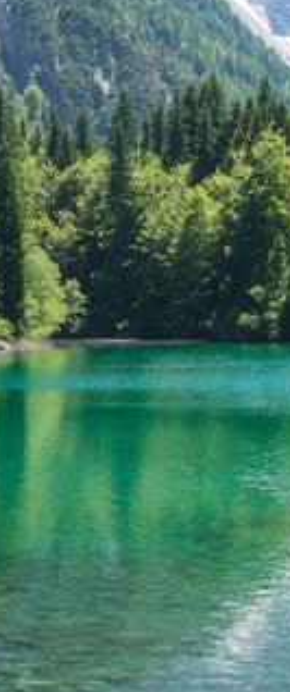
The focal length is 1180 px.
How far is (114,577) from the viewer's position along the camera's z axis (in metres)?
23.1

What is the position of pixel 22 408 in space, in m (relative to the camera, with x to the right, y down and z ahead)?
(-5.73, 2.96, 55.85)

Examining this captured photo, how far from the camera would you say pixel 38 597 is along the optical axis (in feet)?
70.6

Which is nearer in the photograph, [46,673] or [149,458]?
[46,673]

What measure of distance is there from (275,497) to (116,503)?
177 inches

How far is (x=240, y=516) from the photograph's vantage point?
1171 inches

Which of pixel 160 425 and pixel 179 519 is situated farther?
pixel 160 425

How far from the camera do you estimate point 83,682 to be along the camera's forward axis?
1658 centimetres

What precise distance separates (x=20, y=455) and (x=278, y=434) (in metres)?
11.1

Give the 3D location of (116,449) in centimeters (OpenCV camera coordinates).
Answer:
(-102, 377, 4269)

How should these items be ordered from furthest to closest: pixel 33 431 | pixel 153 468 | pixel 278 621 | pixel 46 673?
pixel 33 431 > pixel 153 468 > pixel 278 621 > pixel 46 673

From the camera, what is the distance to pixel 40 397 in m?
61.0

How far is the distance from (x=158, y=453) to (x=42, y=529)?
13483 mm

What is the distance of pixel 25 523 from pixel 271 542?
6389 millimetres

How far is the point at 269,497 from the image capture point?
32715 mm

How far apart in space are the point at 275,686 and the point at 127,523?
12602 millimetres

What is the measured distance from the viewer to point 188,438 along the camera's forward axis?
4536 centimetres

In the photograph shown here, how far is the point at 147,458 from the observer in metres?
40.5

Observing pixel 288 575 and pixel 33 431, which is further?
pixel 33 431

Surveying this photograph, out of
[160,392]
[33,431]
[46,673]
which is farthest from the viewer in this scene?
[160,392]

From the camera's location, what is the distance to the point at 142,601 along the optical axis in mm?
21195

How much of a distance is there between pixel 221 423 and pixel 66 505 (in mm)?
19428

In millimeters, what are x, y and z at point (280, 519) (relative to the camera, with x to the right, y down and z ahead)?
(3371, 4343, 29354)
